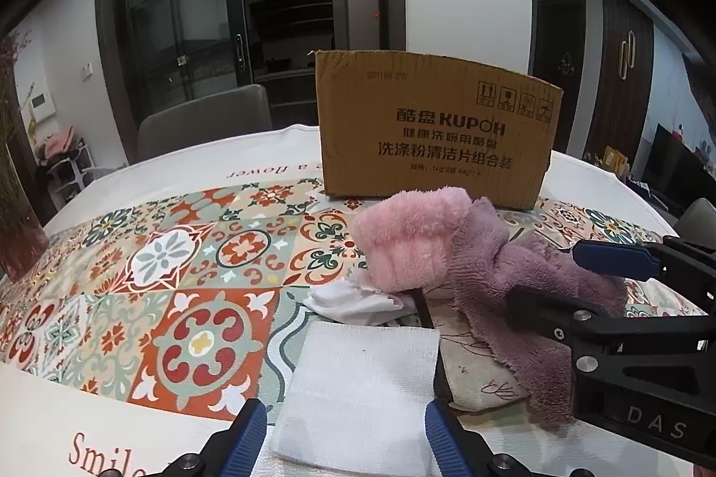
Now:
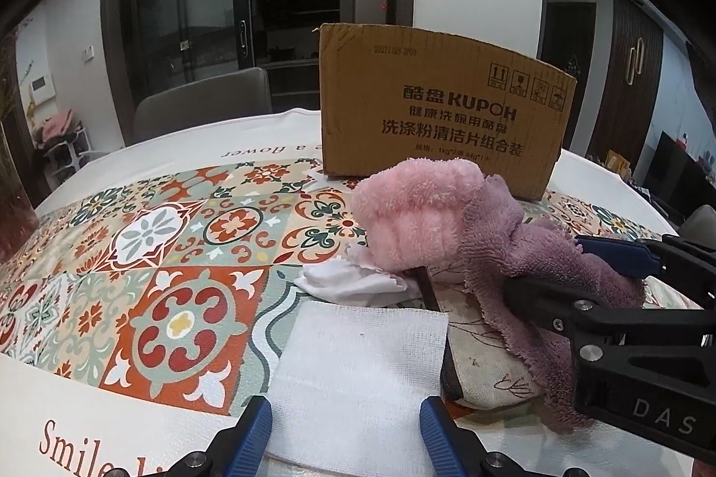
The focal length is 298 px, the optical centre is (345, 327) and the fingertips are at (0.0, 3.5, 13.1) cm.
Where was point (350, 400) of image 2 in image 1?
[355, 409]
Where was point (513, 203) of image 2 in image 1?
[497, 226]
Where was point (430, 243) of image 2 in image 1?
[421, 269]
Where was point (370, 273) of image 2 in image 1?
[370, 294]
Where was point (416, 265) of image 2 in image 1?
[410, 288]
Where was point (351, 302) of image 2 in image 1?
[355, 320]
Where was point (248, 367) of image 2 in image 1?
[266, 380]
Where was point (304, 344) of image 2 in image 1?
[313, 360]
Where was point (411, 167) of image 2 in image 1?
[404, 199]
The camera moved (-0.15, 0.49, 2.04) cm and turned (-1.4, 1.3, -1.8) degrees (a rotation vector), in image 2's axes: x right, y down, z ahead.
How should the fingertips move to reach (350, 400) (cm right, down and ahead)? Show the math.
In image 1: (355, 409)
Lens distortion: small
Corrected for the turn = (355, 409) rotated by (1.4, -1.3, 1.8) degrees = (346, 401)
Disparity in x = 346 - 350 = -4 px, too small to triangulate
Depth ≈ 12.6 cm
Right of the camera = (x - centre x) * depth / focal length = (350 - 345) * 12.6 / 298 = 0.2 cm
Down from the camera = (y - centre y) * depth / focal length = (400 - 327) * 12.6 / 298 = 3.1 cm
Offset = (right, down, depth) - fingertips = (0.2, 3.1, 12.6) - (0.0, 3.5, 13.1) = (0.2, -0.4, -0.5) cm
Is that point where the fingertips would close? yes
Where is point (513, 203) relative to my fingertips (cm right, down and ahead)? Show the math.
In image 1: (497, 226)
Lens distortion: too large to triangulate
Depth ≈ 11.7 cm
Right of the camera ≈ 8.0 cm
Down from the camera ≈ -5.9 cm
Offset = (right, down, depth) - fingertips = (8.0, -5.9, 11.7) - (0.0, 3.5, 13.1) = (8.0, -9.4, -1.4) cm
Is that point where the fingertips would close? no
